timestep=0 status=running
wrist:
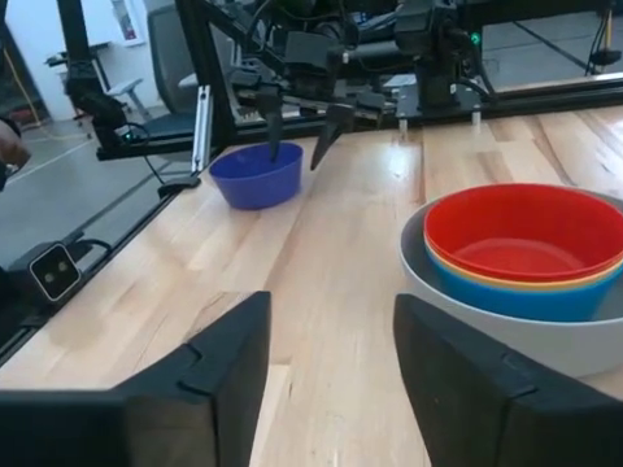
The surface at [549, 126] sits 0.564 meters from the camera.
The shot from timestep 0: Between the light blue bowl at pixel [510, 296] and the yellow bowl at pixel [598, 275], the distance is 0.046 meters.
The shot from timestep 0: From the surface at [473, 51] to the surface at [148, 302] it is 0.549 meters.
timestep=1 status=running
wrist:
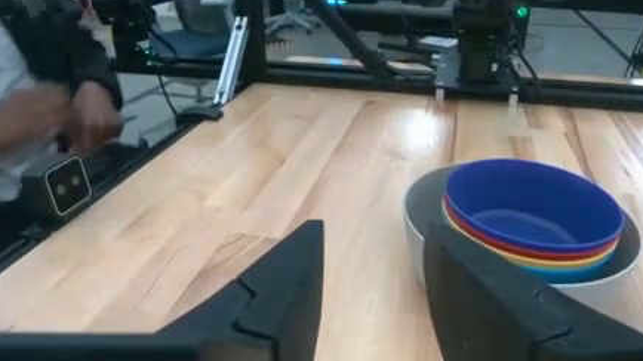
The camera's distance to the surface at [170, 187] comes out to 0.488 meters.
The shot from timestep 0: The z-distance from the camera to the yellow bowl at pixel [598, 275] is 0.224 meters.
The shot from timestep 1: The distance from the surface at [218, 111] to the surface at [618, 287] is 0.516 meters.
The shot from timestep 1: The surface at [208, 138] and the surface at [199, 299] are 0.283 meters apart.
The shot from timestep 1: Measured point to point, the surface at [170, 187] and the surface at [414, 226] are 0.266 meters apart.
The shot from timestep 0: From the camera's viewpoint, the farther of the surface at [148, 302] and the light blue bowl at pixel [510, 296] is the surface at [148, 302].
